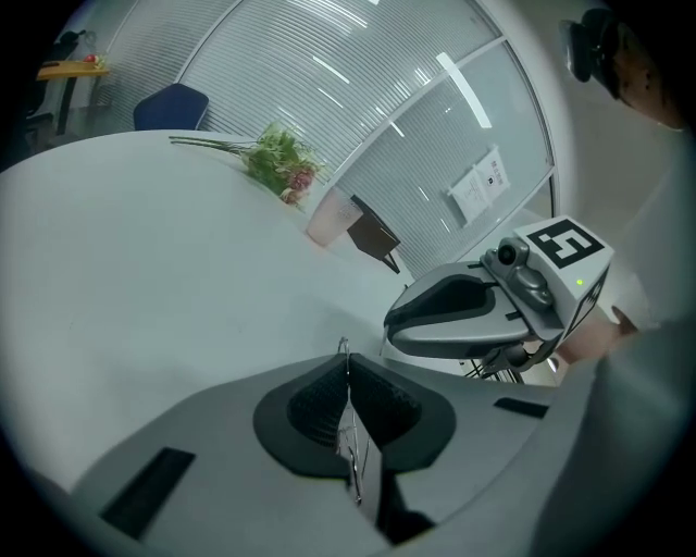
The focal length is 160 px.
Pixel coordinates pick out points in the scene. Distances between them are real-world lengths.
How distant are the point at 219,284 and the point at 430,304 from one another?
0.186 m

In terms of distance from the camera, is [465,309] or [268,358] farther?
[465,309]

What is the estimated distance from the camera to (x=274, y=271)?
0.602 feet

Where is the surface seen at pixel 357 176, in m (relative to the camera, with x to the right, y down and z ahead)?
(0.054, -0.522, 0.791)

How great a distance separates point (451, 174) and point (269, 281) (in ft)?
3.743

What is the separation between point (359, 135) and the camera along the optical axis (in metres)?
0.657

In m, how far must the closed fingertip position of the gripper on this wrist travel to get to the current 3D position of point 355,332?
0.105

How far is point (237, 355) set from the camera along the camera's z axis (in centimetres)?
10.0

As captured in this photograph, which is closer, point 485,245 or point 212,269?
point 212,269

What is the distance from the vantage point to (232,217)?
0.186 metres

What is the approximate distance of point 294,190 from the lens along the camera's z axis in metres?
0.320

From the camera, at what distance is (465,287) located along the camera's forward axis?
0.130 metres

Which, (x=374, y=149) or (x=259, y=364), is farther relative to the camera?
(x=374, y=149)

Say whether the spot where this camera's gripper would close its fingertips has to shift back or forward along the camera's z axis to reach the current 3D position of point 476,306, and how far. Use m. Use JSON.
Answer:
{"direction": "forward", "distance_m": 0.020}

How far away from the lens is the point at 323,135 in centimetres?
64.2

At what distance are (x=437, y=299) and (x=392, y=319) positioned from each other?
0.049 meters

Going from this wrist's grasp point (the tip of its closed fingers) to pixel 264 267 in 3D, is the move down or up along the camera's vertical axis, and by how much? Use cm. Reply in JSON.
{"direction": "up", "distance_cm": 6.3}

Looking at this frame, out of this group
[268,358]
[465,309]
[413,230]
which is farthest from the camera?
[413,230]

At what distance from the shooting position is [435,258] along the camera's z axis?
3.883 feet

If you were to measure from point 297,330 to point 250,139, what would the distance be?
784 mm

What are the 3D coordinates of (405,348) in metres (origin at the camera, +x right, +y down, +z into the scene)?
(0.042, 0.053, 0.109)

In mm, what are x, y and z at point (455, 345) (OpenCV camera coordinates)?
(72, 47, 93)

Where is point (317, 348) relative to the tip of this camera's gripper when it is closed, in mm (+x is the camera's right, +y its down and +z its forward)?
(-38, 20, 45)

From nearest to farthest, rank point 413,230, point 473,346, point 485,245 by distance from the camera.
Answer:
point 473,346, point 413,230, point 485,245

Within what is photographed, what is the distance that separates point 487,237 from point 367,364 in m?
1.585

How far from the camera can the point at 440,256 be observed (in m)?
1.180

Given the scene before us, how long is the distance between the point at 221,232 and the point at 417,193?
1.004m
